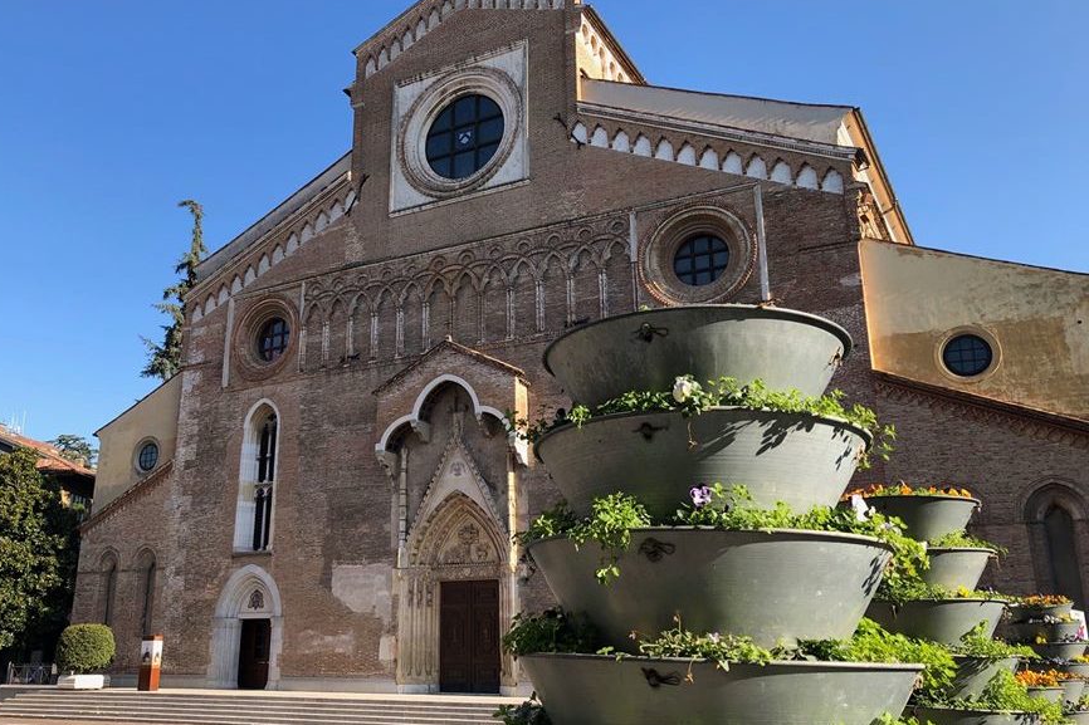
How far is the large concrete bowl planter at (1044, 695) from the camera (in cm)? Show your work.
Endpoints: (1027, 693), (1064, 692)
Actual size ≈ 35.1 cm
Size in the image = sqrt((1064 - 1027)^2 + (693 - 692)^2) = 37 px
Focal length ≈ 950 px
Depth = focal length * actual size / size in the image = 950 * 35.1 / 37 = 901.2 cm
